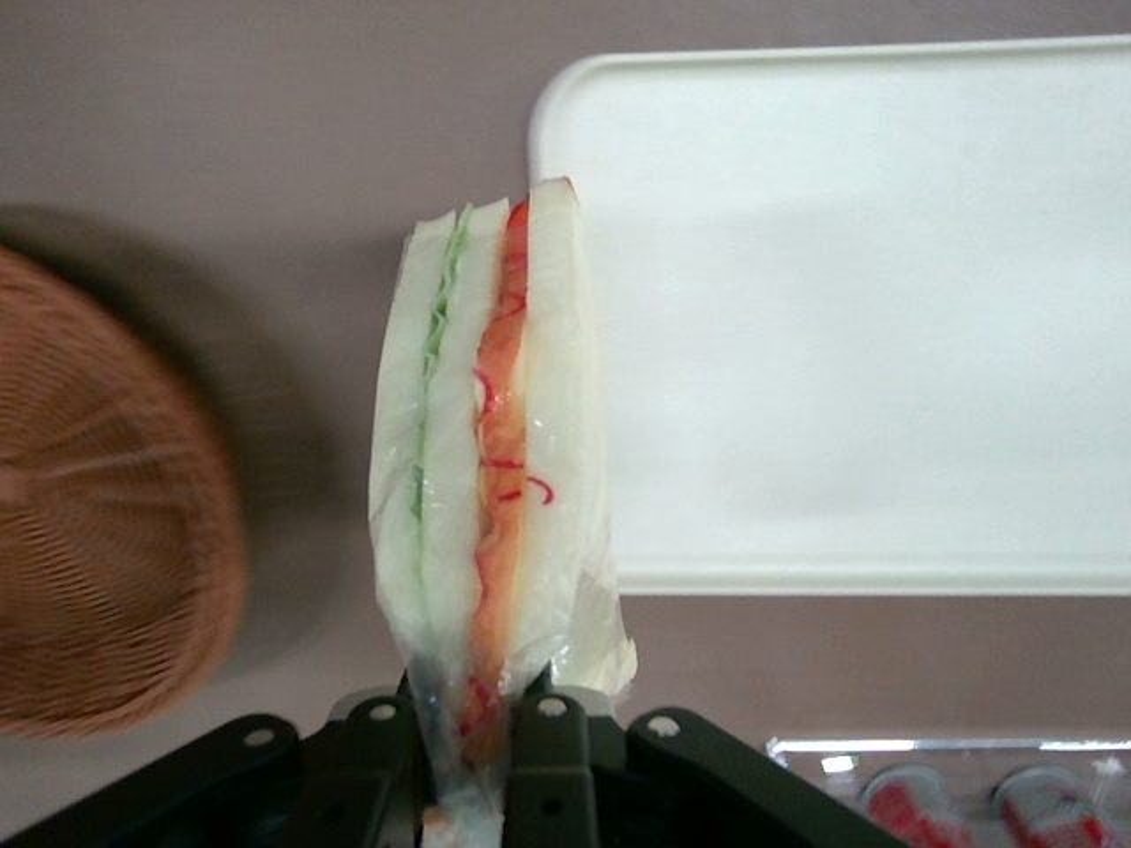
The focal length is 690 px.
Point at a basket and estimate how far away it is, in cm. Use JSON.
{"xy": [96, 546], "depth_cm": 38.5}
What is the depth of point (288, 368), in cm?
35.2
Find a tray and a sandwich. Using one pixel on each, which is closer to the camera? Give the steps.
Tray: at (849, 320), depth ≈ 32.6 cm
Sandwich: at (490, 479), depth ≈ 13.8 cm
Depths: 13.8 < 32.6
Closer: sandwich
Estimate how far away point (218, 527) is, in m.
0.323
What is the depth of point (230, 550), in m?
0.329
